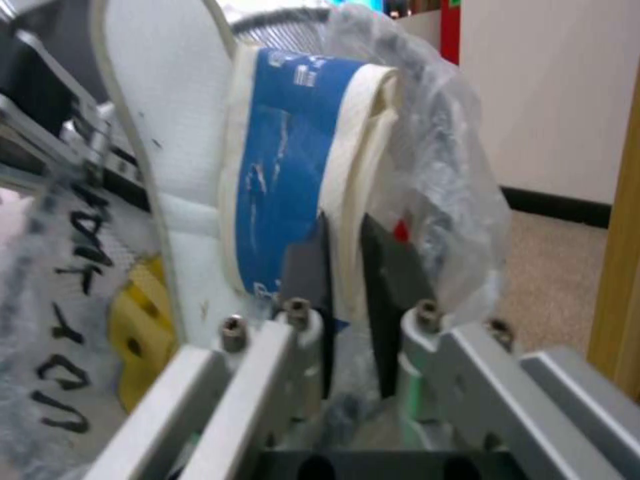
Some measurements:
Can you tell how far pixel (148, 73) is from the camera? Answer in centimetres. About 19.0 centimetres from the camera.
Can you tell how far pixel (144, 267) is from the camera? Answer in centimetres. About 21.9 centimetres from the camera.
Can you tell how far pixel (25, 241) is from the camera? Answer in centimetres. About 17.4 centimetres from the camera.
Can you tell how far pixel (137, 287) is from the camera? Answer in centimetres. About 21.4 centimetres from the camera.
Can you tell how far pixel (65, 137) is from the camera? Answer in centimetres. About 18.3 centimetres from the camera.
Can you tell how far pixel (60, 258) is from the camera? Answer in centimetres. About 18.7 centimetres from the camera.
